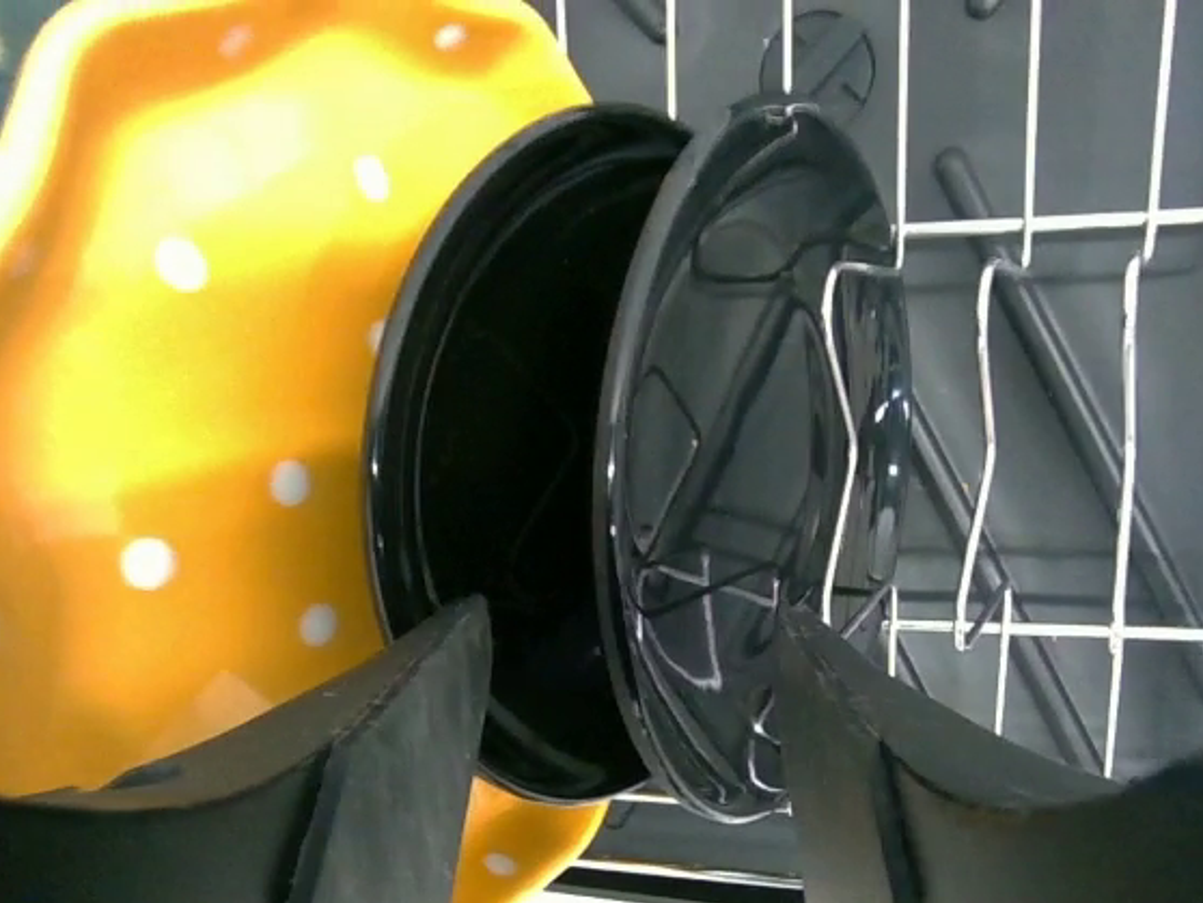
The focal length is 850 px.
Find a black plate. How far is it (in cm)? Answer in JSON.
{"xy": [718, 479], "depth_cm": 15.0}
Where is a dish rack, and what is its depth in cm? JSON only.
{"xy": [1113, 184], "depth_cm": 23.3}
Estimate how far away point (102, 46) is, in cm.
10.7
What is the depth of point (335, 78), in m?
0.146
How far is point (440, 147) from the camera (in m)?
0.171
